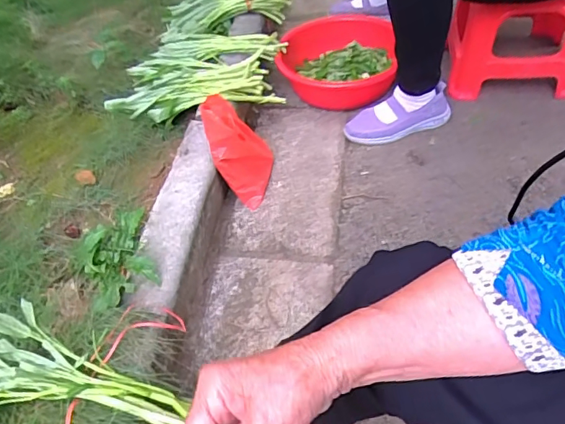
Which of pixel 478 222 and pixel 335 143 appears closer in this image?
pixel 478 222

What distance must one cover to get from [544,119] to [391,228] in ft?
1.644

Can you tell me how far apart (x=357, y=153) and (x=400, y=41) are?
0.309 metres

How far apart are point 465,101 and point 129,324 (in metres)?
1.005

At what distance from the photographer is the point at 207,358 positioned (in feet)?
2.797

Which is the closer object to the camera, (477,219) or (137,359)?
(137,359)

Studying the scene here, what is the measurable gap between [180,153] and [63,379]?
1.811 feet

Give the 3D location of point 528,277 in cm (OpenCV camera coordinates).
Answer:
(15.5, 4.1, 30.6)

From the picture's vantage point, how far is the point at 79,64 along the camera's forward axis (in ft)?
4.828

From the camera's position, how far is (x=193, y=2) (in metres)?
1.705

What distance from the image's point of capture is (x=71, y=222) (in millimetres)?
1042

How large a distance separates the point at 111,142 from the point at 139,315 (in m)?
0.616

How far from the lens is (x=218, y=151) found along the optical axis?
100.0cm

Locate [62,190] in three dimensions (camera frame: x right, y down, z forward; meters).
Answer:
(-0.529, -0.051, 1.108)

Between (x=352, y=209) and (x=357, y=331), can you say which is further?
(x=352, y=209)

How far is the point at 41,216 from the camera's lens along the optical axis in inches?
41.21

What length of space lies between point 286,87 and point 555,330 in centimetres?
122.6

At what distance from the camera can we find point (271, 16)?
163.4 centimetres

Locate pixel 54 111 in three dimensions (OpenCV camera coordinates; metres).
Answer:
(-0.678, -0.298, 1.371)

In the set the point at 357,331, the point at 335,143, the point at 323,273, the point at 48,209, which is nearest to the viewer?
the point at 357,331

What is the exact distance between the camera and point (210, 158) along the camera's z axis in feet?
3.414

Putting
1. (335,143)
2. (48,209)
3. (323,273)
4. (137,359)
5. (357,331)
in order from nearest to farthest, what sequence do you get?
(357,331) → (137,359) → (323,273) → (48,209) → (335,143)

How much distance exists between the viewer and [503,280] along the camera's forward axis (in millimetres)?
307
